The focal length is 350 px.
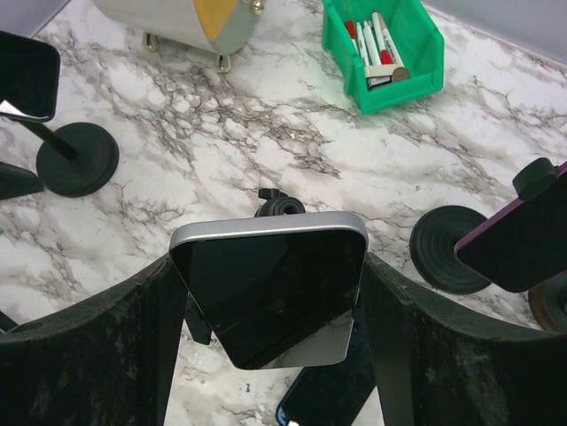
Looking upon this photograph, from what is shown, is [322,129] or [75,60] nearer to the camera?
[322,129]

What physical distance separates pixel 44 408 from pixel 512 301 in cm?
48.1

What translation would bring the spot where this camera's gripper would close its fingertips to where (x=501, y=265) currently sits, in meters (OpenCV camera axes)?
(0.171, 0.019, 0.115)

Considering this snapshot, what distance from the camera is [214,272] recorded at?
13.4 cm

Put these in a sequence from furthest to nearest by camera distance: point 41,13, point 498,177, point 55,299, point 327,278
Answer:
point 41,13 > point 498,177 > point 55,299 > point 327,278

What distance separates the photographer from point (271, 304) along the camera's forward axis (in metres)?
0.152

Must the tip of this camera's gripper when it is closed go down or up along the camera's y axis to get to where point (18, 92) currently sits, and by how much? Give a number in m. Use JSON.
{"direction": "up", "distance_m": 0.125}

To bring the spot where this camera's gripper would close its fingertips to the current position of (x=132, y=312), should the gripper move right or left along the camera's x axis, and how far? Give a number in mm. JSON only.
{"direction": "left", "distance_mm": 35}

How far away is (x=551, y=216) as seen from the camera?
0.232m

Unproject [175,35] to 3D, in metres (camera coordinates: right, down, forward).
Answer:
(-0.144, -0.236, 0.450)

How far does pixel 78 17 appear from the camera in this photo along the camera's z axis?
1.869 feet

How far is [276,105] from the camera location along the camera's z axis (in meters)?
0.508

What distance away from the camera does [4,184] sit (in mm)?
186

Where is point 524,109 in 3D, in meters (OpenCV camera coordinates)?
(0.343, -0.152, 0.494)

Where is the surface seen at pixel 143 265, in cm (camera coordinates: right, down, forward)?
(-18.4, 6.4, 44.4)

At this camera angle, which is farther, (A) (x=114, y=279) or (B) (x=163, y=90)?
(B) (x=163, y=90)

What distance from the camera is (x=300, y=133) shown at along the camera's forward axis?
1.616 ft

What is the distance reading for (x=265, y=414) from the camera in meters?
0.390

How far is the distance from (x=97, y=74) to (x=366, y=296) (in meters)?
0.573

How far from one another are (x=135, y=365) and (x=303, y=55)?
1.734ft

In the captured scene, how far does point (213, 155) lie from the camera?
1.597 feet

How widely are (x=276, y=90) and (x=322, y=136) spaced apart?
0.334 ft

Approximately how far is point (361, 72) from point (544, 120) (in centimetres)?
28.1

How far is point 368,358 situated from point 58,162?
1.556ft

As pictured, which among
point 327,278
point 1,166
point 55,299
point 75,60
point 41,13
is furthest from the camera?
point 41,13

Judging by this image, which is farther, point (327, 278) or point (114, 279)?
point (114, 279)

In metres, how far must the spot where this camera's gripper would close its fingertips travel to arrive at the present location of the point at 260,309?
0.023
